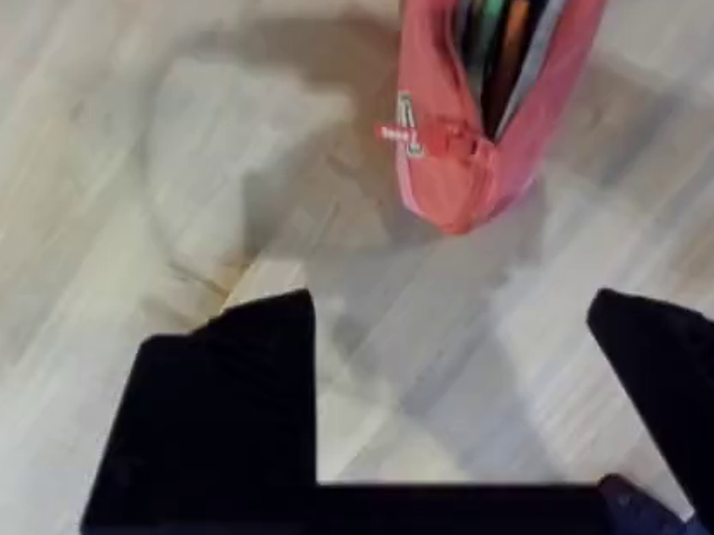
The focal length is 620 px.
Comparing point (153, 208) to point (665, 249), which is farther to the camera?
point (665, 249)

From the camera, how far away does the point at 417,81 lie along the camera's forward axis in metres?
0.323

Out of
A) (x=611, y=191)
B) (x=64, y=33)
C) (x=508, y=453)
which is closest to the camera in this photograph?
(x=64, y=33)

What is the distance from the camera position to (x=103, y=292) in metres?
0.406

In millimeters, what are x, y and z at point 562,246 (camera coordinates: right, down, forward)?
(133, -14, 418)

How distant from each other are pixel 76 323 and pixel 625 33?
0.395 meters

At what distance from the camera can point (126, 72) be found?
14.93 inches

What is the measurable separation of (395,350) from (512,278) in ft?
0.297

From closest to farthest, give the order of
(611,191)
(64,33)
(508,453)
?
(64,33) → (611,191) → (508,453)

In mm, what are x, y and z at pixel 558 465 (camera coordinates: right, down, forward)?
(141, 139, 452)

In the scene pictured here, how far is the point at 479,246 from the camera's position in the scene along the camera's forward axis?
1.362 ft

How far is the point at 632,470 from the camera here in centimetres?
45.6

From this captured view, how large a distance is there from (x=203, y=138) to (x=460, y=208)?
0.550 feet

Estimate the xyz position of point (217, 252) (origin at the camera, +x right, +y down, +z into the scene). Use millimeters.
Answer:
(-92, -10, 405)

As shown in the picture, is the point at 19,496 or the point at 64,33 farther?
the point at 19,496

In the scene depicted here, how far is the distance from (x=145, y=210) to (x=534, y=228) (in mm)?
253

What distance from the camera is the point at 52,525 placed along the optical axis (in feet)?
1.435

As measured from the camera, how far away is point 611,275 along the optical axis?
0.424 m

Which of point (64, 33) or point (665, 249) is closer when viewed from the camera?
point (64, 33)

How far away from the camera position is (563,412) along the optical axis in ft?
1.455

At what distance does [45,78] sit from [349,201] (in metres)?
0.206

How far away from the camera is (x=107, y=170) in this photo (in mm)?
390

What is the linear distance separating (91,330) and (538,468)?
0.324 metres
